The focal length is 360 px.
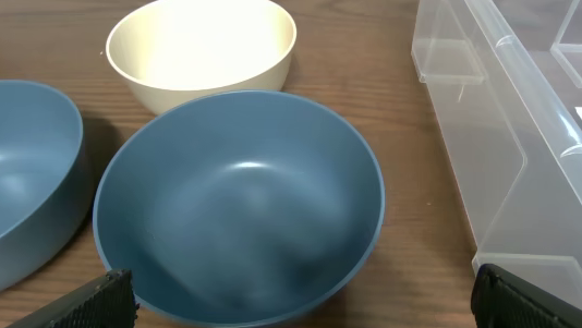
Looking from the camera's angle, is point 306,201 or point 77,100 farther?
point 77,100

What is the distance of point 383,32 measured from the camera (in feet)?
1.47

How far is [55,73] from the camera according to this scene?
389 mm

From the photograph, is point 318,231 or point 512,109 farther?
point 318,231

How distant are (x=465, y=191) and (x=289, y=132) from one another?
138mm

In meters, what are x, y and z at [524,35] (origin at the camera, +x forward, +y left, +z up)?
(0.396, -0.268, 0.147)

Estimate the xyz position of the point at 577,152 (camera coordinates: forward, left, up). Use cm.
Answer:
(13.2, -11.0, 0.5)

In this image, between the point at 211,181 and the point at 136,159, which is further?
the point at 211,181

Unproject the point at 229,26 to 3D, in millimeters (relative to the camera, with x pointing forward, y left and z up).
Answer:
(379, 66, 148)

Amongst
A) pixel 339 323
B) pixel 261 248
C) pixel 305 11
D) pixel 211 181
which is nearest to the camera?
pixel 339 323

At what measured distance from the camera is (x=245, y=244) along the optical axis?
0.842 feet

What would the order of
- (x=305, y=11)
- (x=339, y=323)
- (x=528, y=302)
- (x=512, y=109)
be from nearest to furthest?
(x=528, y=302)
(x=512, y=109)
(x=339, y=323)
(x=305, y=11)

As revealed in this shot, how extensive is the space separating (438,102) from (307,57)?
16.2 cm

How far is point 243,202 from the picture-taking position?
0.28m

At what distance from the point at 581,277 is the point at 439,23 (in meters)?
0.23

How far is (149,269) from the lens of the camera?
0.698 ft

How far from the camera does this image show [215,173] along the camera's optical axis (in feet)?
0.92

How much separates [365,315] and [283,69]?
200mm

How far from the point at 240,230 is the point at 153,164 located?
0.08m

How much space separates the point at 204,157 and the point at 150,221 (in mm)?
61

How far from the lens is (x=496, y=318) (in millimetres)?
87

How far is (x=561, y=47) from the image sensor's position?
0.41 m

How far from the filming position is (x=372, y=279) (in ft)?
0.78
